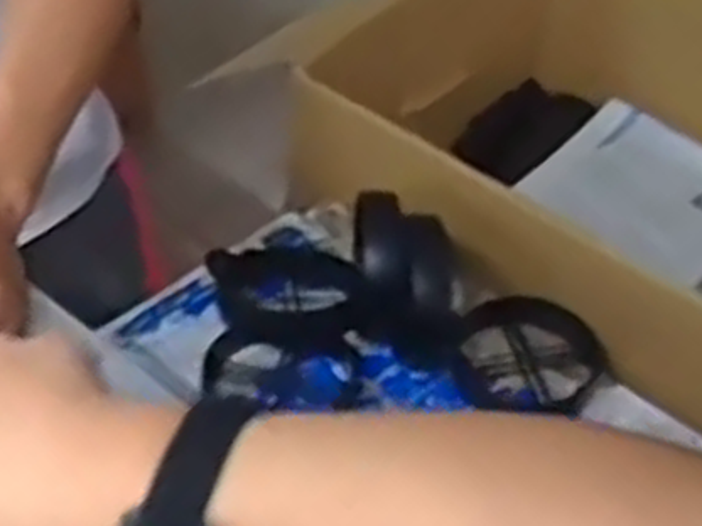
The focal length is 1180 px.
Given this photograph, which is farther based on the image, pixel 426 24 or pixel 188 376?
pixel 426 24

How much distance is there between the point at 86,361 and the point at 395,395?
354 mm

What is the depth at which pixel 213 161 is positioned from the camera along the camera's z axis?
2.059 m

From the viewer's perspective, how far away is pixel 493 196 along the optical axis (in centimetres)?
81.2

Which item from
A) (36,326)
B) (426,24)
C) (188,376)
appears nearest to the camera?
(36,326)

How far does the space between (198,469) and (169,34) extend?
1923 millimetres

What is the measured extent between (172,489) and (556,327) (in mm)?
479

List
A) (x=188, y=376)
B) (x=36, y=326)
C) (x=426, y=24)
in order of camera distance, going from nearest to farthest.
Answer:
(x=36, y=326) < (x=188, y=376) < (x=426, y=24)

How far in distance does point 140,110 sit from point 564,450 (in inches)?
64.07

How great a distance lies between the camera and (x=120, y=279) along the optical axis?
881 mm

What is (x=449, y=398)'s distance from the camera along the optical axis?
30.75 inches

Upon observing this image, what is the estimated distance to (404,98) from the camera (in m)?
1.142

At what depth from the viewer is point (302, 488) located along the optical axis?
15.13 inches

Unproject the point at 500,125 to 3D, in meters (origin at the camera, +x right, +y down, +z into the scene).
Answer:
(0.256, -0.234, 2.016)

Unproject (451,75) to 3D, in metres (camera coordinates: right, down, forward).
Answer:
(0.096, -0.178, 1.129)

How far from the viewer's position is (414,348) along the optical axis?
83.3 cm

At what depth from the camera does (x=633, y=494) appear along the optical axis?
37.0 centimetres

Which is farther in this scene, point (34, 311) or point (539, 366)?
point (539, 366)

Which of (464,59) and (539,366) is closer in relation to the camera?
(539,366)

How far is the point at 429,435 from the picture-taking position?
39.0 cm

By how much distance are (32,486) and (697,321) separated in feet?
1.579

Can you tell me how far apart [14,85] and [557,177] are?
62.3 cm

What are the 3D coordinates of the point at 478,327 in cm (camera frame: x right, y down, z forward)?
(9.1, 4.6, 83.2)
